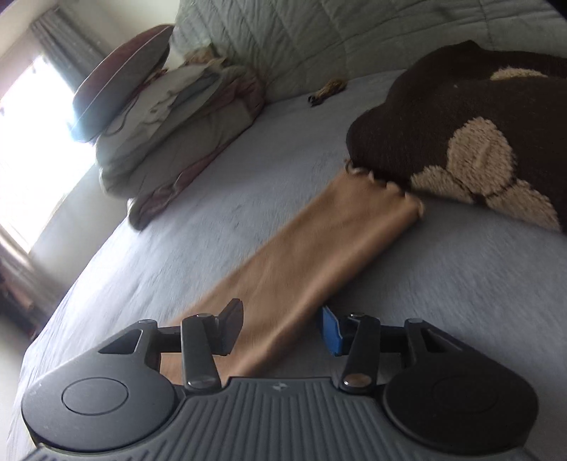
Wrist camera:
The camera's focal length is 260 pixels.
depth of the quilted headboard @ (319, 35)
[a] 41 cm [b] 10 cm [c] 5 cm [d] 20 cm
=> [a]
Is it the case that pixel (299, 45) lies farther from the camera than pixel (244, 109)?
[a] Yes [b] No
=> [b]
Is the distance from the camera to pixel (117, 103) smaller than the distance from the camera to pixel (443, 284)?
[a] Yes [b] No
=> [b]
